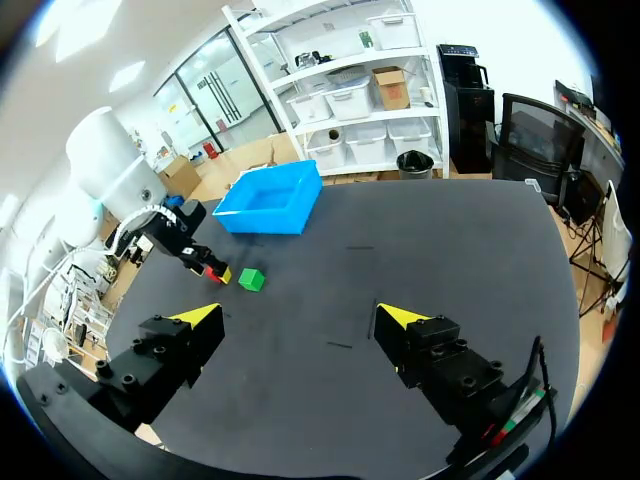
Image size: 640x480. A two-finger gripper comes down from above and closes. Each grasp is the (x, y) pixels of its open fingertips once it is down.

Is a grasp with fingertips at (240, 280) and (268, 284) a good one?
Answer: No

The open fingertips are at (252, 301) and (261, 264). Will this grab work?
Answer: Yes

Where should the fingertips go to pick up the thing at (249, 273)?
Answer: [[245, 299], [261, 266]]

